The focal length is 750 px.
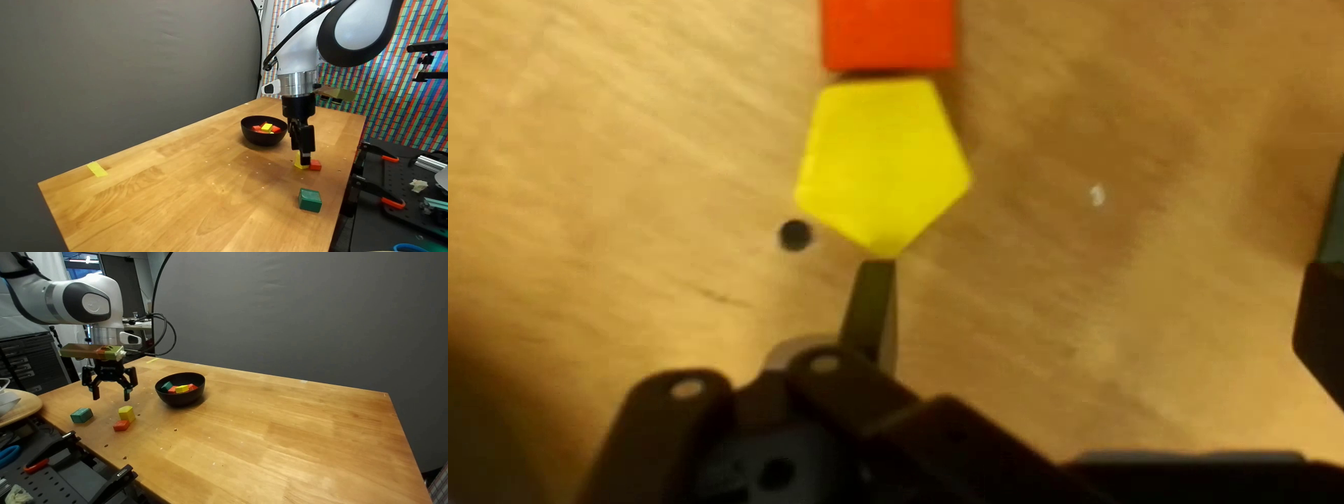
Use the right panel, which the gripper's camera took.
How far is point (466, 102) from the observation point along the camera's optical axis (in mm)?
199

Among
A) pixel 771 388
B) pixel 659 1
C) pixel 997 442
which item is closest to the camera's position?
pixel 997 442

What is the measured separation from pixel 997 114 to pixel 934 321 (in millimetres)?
62

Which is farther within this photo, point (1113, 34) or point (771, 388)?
point (1113, 34)

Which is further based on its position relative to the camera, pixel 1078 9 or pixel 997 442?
pixel 1078 9

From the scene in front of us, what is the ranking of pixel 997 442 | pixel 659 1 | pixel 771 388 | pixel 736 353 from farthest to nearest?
1. pixel 736 353
2. pixel 659 1
3. pixel 771 388
4. pixel 997 442

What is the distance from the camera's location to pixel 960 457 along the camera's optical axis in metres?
0.09

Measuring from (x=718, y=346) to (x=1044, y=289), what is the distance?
0.308 ft

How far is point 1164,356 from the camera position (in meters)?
0.22

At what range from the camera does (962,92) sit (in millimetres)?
203

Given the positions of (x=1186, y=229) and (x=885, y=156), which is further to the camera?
(x=1186, y=229)

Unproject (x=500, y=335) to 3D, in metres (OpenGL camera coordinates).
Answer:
(-0.105, -0.022, -0.212)

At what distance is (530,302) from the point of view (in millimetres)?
211

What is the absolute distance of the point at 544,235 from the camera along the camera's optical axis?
8.15 inches

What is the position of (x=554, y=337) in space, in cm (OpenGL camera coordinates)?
(-9.1, -2.3, -21.3)

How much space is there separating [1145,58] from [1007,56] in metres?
0.04

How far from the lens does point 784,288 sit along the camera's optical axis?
0.21 m

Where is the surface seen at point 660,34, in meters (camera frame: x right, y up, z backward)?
(-0.060, 0.056, -0.197)

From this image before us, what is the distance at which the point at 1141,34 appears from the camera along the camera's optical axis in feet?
0.66

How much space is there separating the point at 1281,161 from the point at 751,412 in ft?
0.57

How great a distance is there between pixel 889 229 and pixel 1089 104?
0.08 meters

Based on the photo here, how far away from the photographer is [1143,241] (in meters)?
0.21

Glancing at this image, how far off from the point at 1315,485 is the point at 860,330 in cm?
7.1
